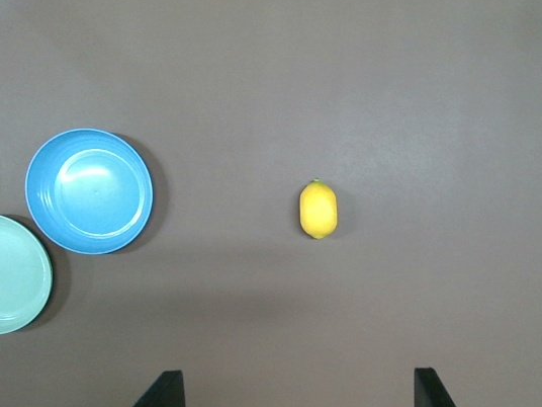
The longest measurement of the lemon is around 3.6 in.
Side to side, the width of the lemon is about 2.4 in.
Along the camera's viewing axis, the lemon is 23.1 in out.
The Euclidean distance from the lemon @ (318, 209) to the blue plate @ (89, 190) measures 14.6 in.
